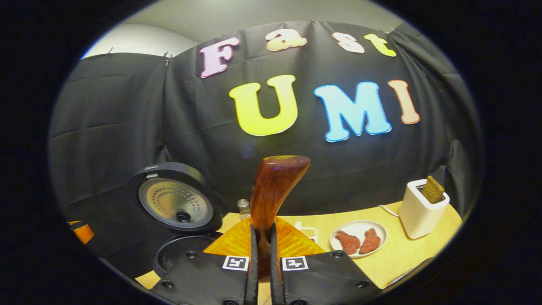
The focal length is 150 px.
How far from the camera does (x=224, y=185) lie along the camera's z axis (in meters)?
0.753

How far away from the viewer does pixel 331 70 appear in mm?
621

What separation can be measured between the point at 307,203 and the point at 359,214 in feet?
0.936

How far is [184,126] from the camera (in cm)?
76.6

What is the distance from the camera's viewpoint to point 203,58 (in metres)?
0.738

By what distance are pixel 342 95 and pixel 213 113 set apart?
0.690 meters

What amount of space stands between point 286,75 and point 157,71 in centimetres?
106.4

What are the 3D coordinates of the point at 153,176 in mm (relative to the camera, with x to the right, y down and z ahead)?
(-234, 53, 219)

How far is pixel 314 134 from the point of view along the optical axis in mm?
667

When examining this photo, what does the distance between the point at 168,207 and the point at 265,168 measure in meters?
0.343

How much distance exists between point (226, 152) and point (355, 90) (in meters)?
0.783

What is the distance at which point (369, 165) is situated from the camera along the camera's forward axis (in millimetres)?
630

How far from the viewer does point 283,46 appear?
2.161 feet

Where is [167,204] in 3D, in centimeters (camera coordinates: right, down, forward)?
(-25.0, 14.4, 27.0)

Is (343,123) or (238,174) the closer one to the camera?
(343,123)

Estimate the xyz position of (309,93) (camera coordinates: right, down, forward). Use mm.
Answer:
(192, -332, 654)

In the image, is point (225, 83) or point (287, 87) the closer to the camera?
point (287, 87)

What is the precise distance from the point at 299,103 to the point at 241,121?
0.991 ft

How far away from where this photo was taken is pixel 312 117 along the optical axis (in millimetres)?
662

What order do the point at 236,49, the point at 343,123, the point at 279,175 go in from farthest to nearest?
1. the point at 236,49
2. the point at 343,123
3. the point at 279,175

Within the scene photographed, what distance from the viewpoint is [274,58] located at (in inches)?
26.44

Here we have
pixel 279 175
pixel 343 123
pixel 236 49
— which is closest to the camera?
pixel 279 175

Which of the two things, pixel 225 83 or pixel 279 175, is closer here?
pixel 279 175
